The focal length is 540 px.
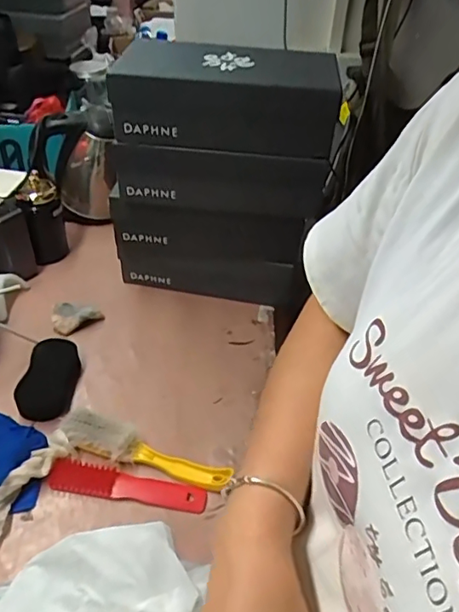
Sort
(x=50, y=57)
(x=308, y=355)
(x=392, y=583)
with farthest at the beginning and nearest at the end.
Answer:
(x=50, y=57)
(x=308, y=355)
(x=392, y=583)

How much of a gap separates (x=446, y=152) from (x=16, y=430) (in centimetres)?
61.6

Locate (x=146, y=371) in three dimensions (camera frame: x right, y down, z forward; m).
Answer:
(-0.125, 0.097, 0.814)

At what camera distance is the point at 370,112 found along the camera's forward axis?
3.158ft

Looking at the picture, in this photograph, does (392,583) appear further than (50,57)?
No

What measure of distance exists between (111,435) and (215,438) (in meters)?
0.13

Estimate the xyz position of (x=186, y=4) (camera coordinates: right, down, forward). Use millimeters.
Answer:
(-79, -555, 981)

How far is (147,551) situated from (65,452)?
258mm

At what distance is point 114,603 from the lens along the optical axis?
43.7 centimetres

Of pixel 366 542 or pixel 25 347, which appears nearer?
pixel 366 542

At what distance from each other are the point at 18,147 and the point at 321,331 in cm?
95.2

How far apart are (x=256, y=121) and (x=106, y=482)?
19.28 inches

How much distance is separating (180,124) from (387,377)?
0.52m

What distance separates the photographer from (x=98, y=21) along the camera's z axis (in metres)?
1.91

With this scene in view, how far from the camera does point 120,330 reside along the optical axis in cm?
87.1

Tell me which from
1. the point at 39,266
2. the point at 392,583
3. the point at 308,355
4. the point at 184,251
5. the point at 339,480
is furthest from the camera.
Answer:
the point at 39,266

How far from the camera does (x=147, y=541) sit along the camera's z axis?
0.47 metres

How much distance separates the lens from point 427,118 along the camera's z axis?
1.003 ft

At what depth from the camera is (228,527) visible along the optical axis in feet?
1.07

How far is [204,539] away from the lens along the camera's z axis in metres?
0.62

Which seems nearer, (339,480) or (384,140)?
(339,480)

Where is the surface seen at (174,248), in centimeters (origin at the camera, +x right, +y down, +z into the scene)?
(-8.7, -9.2, 86.0)

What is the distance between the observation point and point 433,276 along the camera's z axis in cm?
26.5
